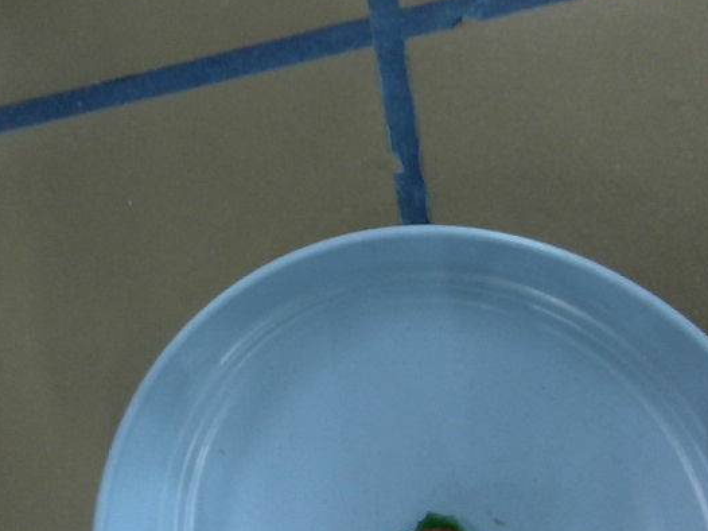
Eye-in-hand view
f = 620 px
[request] Is pixel (707, 34) nearer the camera than pixel (19, 202), or is it the reverse?
[reply] Pixel (707, 34).
[request] Determine whether pixel (666, 142) is positioned at a distance of less than 5 inches from the camera.
[reply] No.
[request] Pixel (128, 37) is how far from the camera? A rough figure will do.
[reply] 9 inches.
[request] How far back from the lens is pixel (286, 378)? A rough figure will do.
[reply] 8 inches.
[request] Is the gap between the camera and pixel (532, 113) smaller than 6 inches?
[reply] No.
[request] camera to pixel (117, 72) distance pls
A rough figure will do.
[reply] 9 inches.
[request] Work out how far pixel (532, 113) is from pixel (286, 378). A rough figure will do.
[reply] 4 inches.
